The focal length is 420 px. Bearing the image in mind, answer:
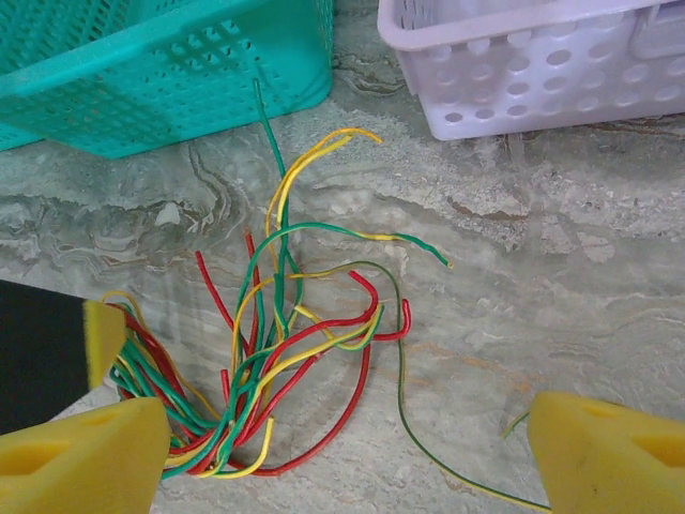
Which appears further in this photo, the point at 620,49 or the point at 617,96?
the point at 617,96

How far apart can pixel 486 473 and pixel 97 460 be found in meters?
0.151

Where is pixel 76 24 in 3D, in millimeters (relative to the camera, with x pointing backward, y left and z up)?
(-332, 215, 188)

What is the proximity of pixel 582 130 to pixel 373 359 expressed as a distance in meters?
0.154

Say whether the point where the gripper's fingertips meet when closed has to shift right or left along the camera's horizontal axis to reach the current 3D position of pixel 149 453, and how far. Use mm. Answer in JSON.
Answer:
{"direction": "left", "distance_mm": 42}

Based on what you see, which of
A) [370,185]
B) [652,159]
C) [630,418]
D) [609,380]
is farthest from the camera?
[370,185]

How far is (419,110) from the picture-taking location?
24.6cm

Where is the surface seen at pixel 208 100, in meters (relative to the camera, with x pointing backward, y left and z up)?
(-0.255, 0.083, 0.096)

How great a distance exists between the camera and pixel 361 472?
0.609ft

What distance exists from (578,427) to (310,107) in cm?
24.9

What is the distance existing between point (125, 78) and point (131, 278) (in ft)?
0.413

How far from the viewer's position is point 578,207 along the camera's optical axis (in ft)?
0.638

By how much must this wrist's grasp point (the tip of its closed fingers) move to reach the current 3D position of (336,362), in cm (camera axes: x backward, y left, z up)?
(-11.5, 0.5, -1.7)

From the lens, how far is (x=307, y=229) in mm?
243

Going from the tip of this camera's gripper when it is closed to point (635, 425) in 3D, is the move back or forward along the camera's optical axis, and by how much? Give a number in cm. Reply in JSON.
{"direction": "back", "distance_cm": 2.0}

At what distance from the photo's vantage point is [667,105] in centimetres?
18.6

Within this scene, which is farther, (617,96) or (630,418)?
(617,96)

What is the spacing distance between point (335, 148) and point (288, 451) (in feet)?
0.536

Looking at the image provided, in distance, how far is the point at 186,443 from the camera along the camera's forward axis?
212mm

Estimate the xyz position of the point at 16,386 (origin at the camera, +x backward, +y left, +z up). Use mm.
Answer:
(-136, 108, -42)

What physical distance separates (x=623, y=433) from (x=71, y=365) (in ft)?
0.552

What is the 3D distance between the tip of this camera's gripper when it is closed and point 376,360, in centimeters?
11.0

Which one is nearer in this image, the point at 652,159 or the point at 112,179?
the point at 652,159

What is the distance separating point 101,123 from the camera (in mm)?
269

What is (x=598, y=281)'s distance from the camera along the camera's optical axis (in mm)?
180

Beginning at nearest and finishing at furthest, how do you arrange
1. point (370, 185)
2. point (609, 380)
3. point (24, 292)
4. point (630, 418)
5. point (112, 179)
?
point (630, 418) < point (24, 292) < point (609, 380) < point (370, 185) < point (112, 179)

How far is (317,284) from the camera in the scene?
22.8 centimetres
